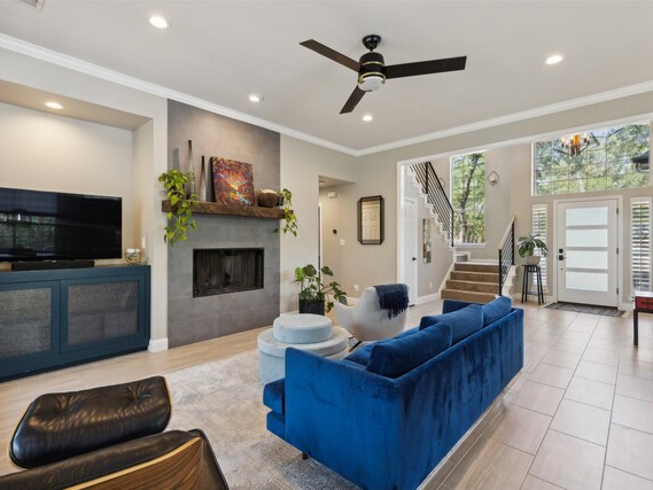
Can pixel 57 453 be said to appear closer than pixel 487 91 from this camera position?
Yes

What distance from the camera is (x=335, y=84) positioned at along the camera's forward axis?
12.1ft

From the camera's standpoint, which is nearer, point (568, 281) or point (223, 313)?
point (223, 313)

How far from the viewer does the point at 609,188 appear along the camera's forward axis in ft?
21.0

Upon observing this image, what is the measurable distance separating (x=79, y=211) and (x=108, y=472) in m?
3.65

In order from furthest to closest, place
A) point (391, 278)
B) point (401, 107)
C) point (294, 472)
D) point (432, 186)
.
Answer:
1. point (432, 186)
2. point (391, 278)
3. point (401, 107)
4. point (294, 472)

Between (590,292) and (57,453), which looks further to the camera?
(590,292)

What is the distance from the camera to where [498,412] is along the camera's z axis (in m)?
2.53

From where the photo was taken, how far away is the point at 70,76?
126 inches

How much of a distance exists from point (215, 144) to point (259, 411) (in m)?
3.34

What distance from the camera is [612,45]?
9.94 feet

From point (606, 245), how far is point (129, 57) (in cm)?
812

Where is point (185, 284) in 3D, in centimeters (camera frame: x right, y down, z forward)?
(-175, 48, 404)

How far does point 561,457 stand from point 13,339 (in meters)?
4.39

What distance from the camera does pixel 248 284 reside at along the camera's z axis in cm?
483

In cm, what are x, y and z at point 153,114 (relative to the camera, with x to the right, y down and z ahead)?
(-202, -152, 379)

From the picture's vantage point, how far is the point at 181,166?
4.03 m

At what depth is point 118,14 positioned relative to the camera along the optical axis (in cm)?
257

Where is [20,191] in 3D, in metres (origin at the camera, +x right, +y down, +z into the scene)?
(-2.95, -0.52, 3.10)

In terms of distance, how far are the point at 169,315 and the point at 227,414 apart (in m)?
1.91

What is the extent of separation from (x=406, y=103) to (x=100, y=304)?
4250 millimetres

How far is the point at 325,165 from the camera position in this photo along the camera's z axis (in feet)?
19.4

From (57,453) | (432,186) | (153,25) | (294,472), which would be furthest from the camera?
(432,186)
